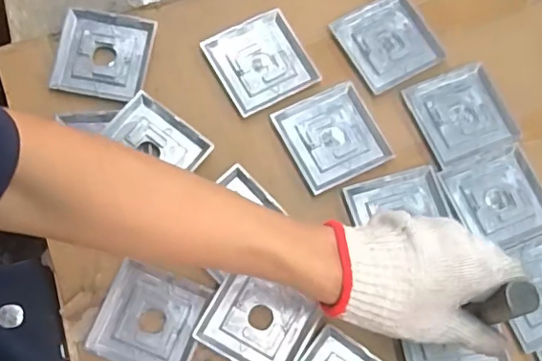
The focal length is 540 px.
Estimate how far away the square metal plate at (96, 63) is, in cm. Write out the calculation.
Endpoints: (58, 42), (148, 62)
Real span: about 9.3 cm
Apparent span = sqrt((148 - 58)^2 + (62 - 42)^2) = 92 px
Distance from the camera = focal length * real span / apparent span = 540 * 9.3 / 92 = 54.6 cm
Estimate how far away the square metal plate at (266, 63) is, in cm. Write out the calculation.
Endpoints: (219, 83), (299, 41)
Real span: about 9.0 cm
Apparent span = sqrt((299 - 219)^2 + (83 - 41)^2) = 90 px
Distance from the camera = focal length * real span / apparent span = 540 * 9.0 / 90 = 54.0 cm
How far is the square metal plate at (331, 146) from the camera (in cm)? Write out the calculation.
Endpoints: (310, 96), (354, 179)
Real span: about 9.1 cm
Apparent span = sqrt((354 - 310)^2 + (179 - 96)^2) = 94 px
Distance from the camera = focal length * real span / apparent span = 540 * 9.1 / 94 = 52.3 cm
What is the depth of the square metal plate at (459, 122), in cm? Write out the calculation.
Endpoints: (440, 74), (482, 156)
Real span: about 9.1 cm
Apparent span = sqrt((482 - 440)^2 + (156 - 74)^2) = 92 px
Distance from the camera = focal length * real span / apparent span = 540 * 9.1 / 92 = 53.4 cm
